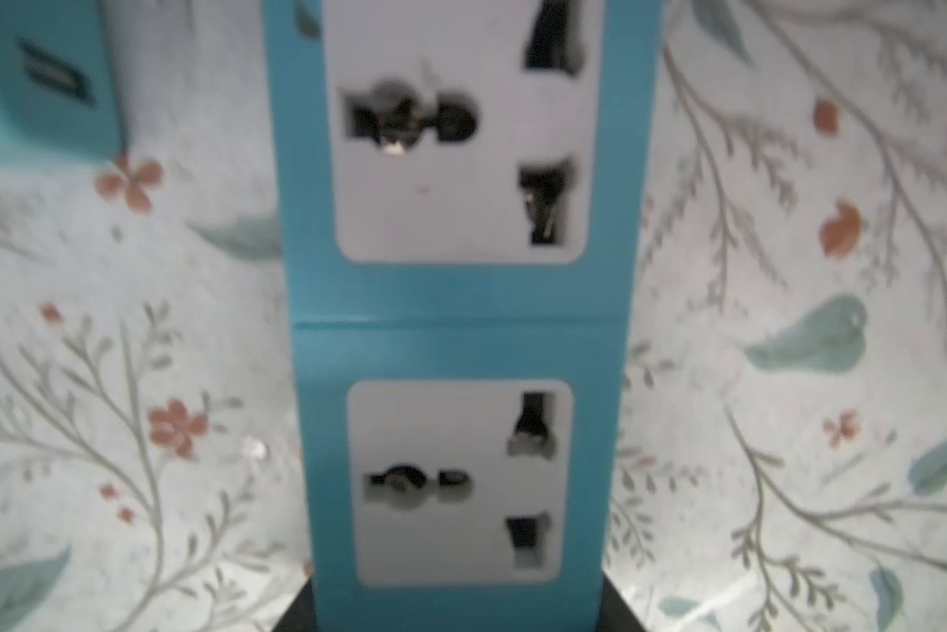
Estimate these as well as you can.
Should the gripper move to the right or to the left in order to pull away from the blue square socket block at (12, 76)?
right
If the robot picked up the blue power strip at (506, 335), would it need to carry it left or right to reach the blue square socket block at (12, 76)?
left
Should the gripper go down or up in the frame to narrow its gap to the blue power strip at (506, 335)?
up
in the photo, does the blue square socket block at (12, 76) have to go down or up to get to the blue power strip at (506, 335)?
down
